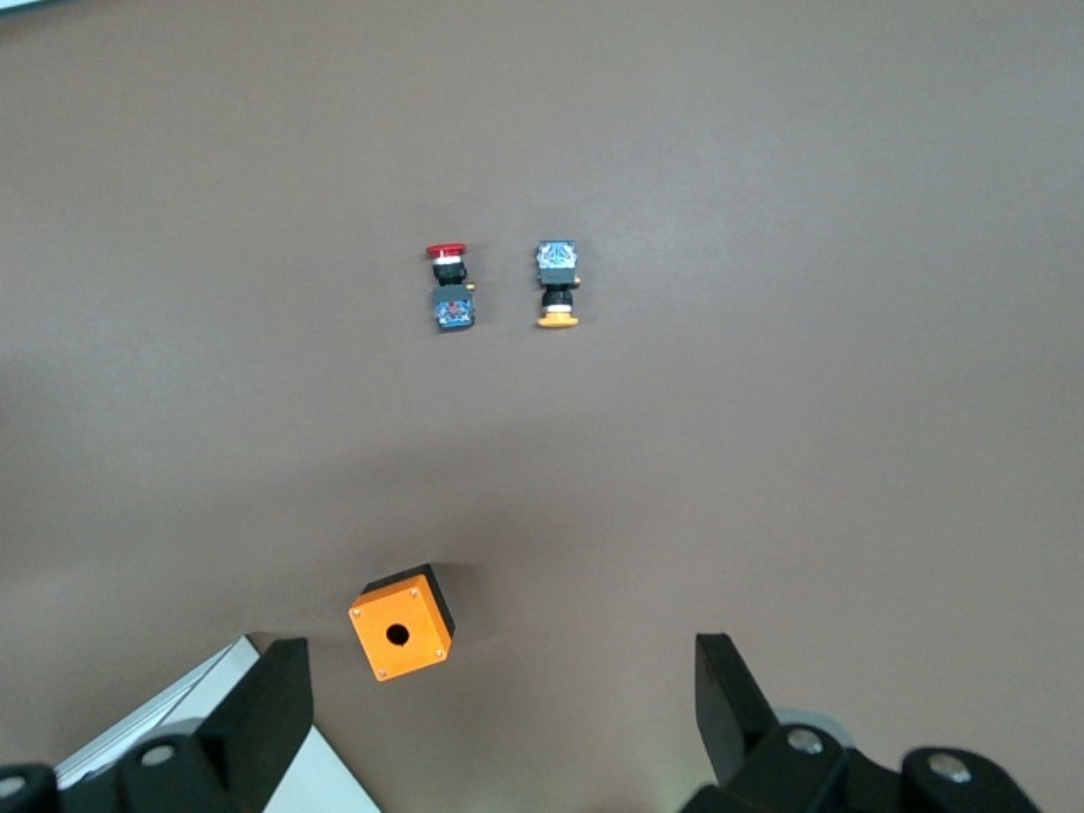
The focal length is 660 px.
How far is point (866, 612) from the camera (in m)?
0.68
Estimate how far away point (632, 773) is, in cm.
70.2
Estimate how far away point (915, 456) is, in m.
0.65
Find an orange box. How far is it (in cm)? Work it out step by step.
Location: (400, 617)
Edge pixels: (360, 640), (445, 607)
Apparent span = √((445 - 360)² + (640 - 607)²) = 91 px
Physical span ≈ 8.4 cm
Distance = focal length · physical span / apparent span = 660 · 8.4 / 91 = 60.9 cm
